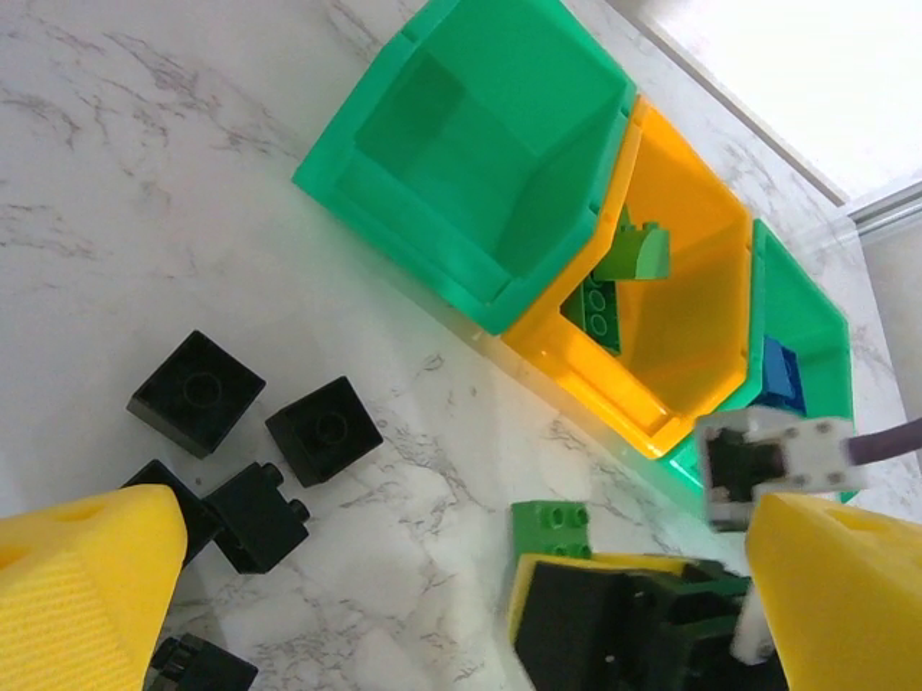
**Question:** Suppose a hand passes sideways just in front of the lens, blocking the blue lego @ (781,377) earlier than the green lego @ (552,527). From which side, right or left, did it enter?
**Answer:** right

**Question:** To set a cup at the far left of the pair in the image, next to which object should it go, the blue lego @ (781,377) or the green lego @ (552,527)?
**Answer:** the green lego

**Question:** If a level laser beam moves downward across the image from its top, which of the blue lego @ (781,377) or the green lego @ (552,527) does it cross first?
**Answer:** the blue lego

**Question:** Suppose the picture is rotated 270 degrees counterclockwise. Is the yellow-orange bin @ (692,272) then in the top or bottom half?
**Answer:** bottom

